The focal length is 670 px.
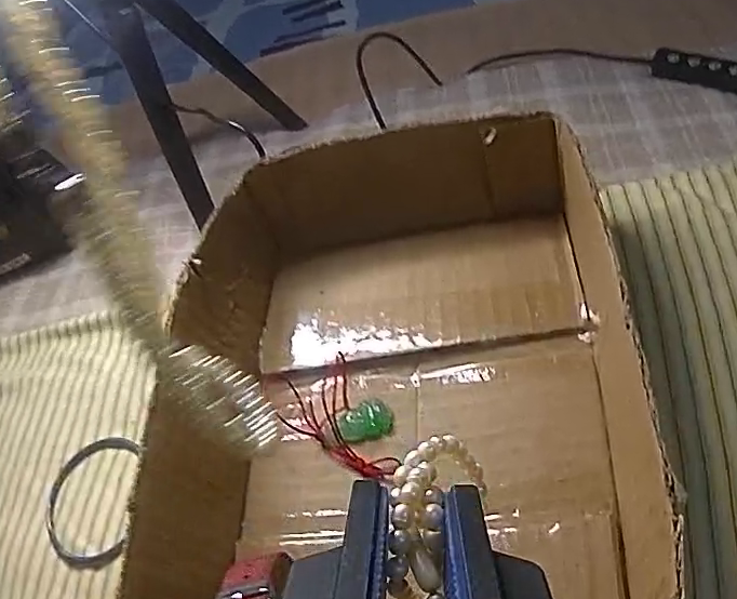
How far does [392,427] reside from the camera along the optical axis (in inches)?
10.82

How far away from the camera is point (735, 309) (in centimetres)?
25.8

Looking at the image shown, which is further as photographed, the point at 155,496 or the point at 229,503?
the point at 229,503

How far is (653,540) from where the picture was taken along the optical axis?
17.7cm

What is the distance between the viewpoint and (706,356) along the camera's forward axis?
0.824 ft

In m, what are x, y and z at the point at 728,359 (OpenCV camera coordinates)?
(0.149, 0.024, 0.246)

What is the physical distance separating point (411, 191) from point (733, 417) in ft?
0.604

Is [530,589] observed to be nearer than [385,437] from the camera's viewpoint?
Yes

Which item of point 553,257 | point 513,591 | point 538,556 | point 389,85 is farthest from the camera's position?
point 389,85

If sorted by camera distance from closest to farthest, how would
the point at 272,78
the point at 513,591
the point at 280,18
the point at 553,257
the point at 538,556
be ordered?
the point at 513,591, the point at 538,556, the point at 553,257, the point at 272,78, the point at 280,18

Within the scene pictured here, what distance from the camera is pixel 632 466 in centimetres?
20.4

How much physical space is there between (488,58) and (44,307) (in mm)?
353

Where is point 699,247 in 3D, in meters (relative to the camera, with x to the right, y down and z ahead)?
(0.155, -0.026, 0.285)

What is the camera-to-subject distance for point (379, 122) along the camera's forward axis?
418 mm

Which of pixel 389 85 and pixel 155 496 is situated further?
pixel 389 85

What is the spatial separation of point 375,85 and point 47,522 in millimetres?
354

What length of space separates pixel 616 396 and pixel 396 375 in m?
0.099

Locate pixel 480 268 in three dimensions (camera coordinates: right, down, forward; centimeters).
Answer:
(5.3, -1.5, 31.4)

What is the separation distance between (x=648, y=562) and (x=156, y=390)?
0.188 metres

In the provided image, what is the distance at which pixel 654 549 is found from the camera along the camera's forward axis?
0.572 ft

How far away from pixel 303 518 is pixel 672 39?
0.390 m

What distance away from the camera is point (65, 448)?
33.3 centimetres

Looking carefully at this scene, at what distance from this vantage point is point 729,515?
20.9 cm
